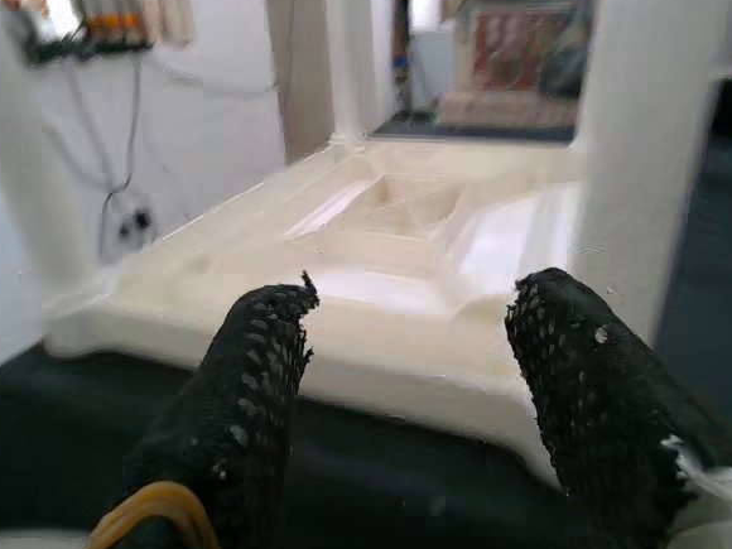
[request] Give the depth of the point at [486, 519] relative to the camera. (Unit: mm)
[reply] 203 millimeters
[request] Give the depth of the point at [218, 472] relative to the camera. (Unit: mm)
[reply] 62 millimeters
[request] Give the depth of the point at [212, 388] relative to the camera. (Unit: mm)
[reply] 67 millimeters
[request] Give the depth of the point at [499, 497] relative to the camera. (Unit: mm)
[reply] 210 millimeters
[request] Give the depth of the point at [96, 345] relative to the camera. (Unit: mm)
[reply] 332 millimeters
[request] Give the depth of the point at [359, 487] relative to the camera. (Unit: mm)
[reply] 220 millimeters
